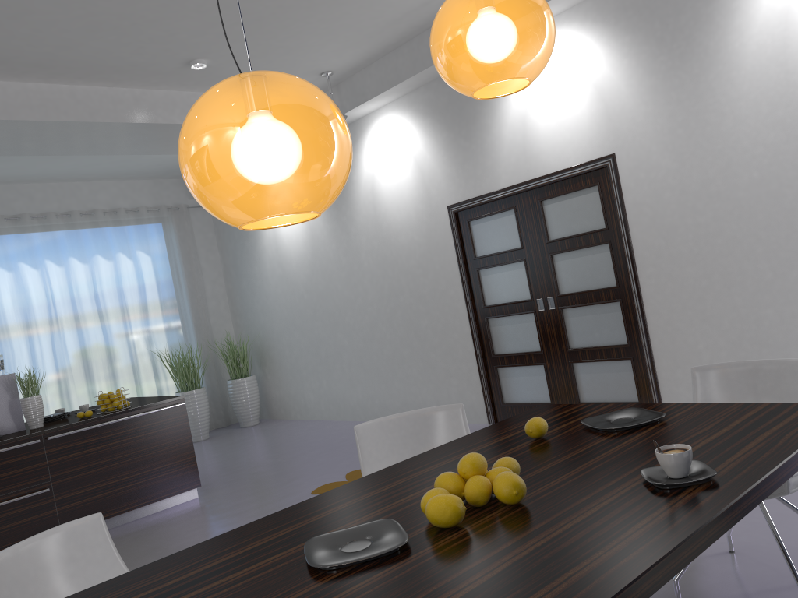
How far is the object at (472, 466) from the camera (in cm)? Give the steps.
Edges: (457, 466), (487, 466)
Physical span: about 7.7 cm
Apparent span = 487 - 457 = 30 px
Focal length: about 690 px
Depth = focal length * physical span / apparent span = 690 * 7.7 / 30 = 177.1 cm
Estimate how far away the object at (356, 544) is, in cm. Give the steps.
Edges: (305, 558), (405, 530)
Physical span: about 23.4 cm
Apparent span = sqrt((405 - 305)^2 + (558 - 530)^2) = 104 px
Depth = focal length * physical span / apparent span = 690 * 23.4 / 104 = 155.2 cm
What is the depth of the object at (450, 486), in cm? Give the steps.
Edges: (434, 481), (464, 494)
Physical span: about 8.3 cm
Apparent span = sqrt((464 - 434)^2 + (494 - 481)^2) = 33 px
Depth = focal length * physical span / apparent span = 690 * 8.3 / 33 = 173.5 cm
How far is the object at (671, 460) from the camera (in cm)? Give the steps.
Edges: (655, 456), (692, 456)
Physical span: about 8.7 cm
Apparent span = 692 - 655 = 37 px
Depth = focal length * physical span / apparent span = 690 * 8.7 / 37 = 162.2 cm
